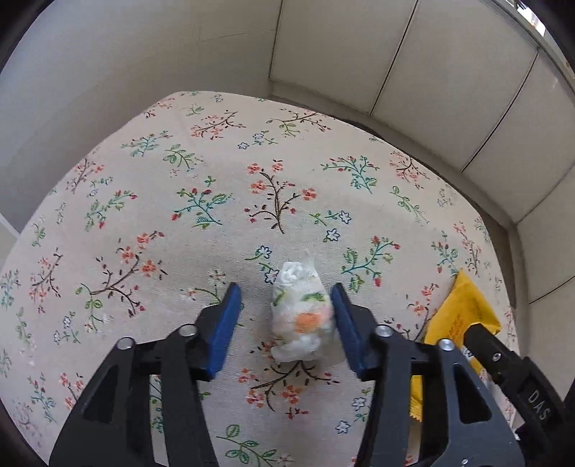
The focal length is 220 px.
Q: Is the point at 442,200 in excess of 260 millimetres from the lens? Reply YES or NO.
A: NO
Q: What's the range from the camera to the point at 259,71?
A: 610 millimetres from the camera.
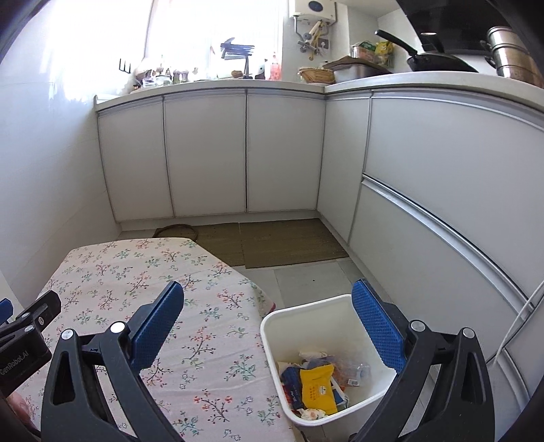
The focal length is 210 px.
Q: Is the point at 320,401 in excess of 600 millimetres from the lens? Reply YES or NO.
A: NO
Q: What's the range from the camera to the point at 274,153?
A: 1015 millimetres from the camera.
